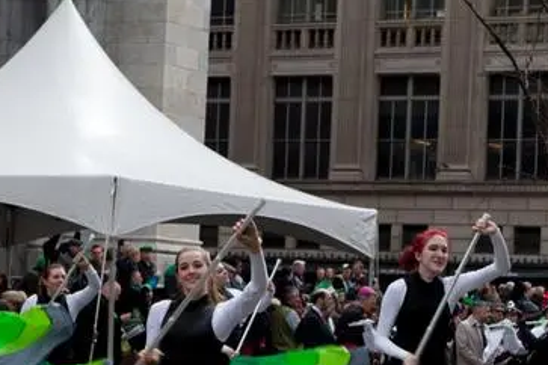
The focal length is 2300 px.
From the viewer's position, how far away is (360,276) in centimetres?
3265

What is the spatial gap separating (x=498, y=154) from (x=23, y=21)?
21.9 m

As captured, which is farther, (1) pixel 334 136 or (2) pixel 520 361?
(1) pixel 334 136

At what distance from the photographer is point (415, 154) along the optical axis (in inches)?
2135

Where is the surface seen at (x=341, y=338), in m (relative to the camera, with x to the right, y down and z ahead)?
(0.78, 1.79, 26.32)

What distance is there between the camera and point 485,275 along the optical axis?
517 inches

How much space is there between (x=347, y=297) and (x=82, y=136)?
428 inches

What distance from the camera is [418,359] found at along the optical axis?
1249 centimetres

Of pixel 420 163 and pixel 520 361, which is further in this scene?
pixel 420 163

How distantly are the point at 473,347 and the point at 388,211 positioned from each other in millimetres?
29476

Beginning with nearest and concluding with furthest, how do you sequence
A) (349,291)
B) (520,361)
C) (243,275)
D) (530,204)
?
(520,361) < (349,291) < (243,275) < (530,204)

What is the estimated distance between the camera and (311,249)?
5291 cm

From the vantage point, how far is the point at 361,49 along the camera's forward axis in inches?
2145

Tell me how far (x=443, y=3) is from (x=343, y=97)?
3.36 m

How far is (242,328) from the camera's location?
80.1ft

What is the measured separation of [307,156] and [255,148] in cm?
128

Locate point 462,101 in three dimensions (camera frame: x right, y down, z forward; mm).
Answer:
(4362, -1867, 53176)

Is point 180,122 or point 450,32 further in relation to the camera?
point 450,32

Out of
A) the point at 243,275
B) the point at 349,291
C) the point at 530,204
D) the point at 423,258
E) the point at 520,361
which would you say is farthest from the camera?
the point at 530,204

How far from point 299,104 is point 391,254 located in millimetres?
5164

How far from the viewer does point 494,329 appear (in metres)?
25.2

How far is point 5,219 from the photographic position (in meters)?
21.5

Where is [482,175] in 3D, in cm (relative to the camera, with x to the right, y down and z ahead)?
(483, -16, 5327)
